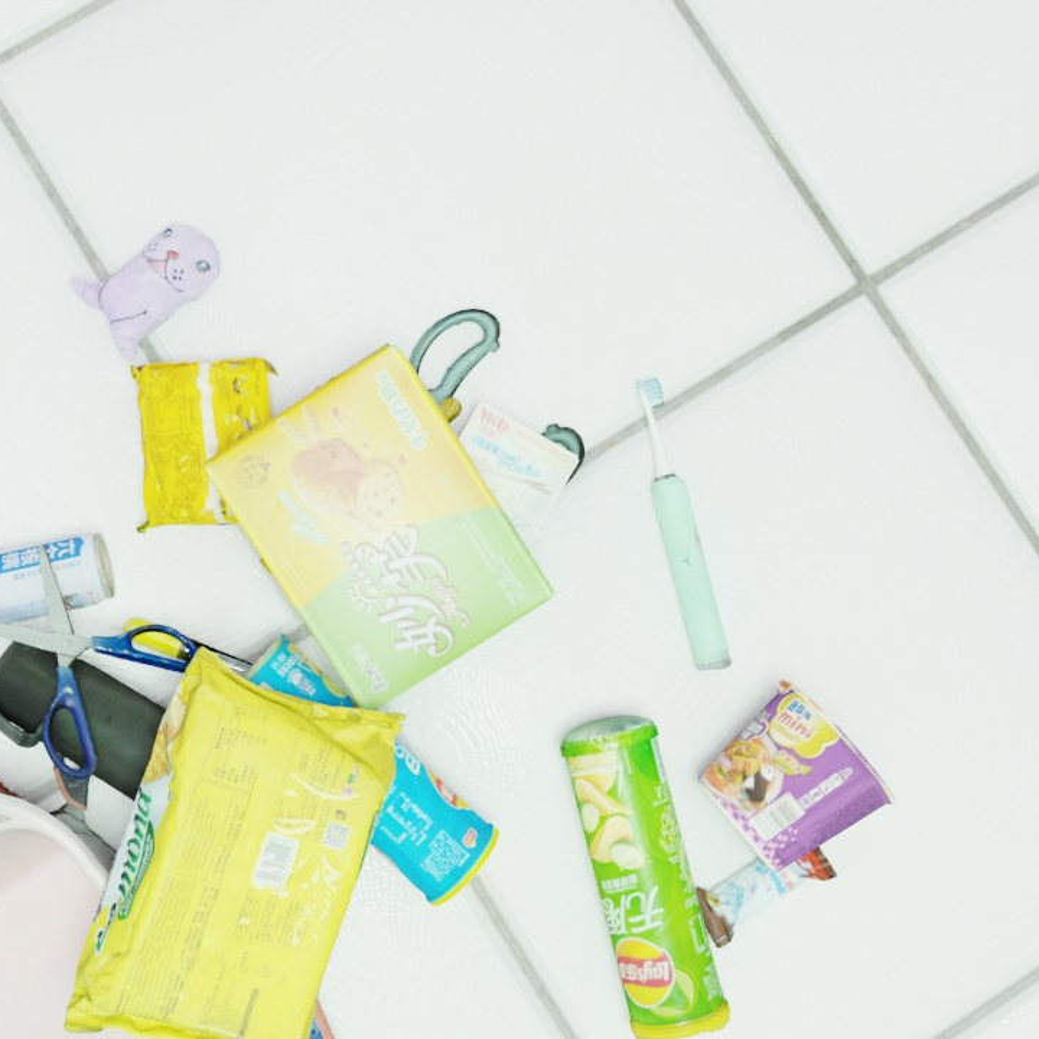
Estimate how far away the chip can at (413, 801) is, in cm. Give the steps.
Edge pixels: (254, 664), (473, 876)
Actual size across the view: about 21.6 cm
Size in pixels = sqrt((473 - 254)^2 + (876 - 664)^2) = 305 px
Focal length: about 1320 px
Depth = focal length * actual size / size in pixels = 1320 * 21.6 / 305 = 93.5 cm
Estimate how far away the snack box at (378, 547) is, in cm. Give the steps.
Edge pixels: (300, 399), (462, 656)
Actual size across the view: about 21.2 cm
Size in pixels = sqrt((462 - 300)^2 + (656 - 399)^2) = 304 px
Depth = focal length * actual size / size in pixels = 1320 * 21.2 / 304 = 92.1 cm
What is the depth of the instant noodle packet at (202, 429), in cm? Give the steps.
Edge pixels: (202, 362), (202, 525)
Actual size across the view: about 12.0 cm
Size in pixels = 525 - 362 = 163 px
Depth = focal length * actual size / size in pixels = 1320 * 12.0 / 163 = 97.2 cm
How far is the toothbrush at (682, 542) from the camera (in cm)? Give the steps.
Edge pixels: (640, 379), (715, 671)
Actual size across the view: about 22.5 cm
Size in pixels = sqrt((715 - 640)^2 + (671 - 379)^2) = 301 px
Depth = focal length * actual size / size in pixels = 1320 * 22.5 / 301 = 98.7 cm
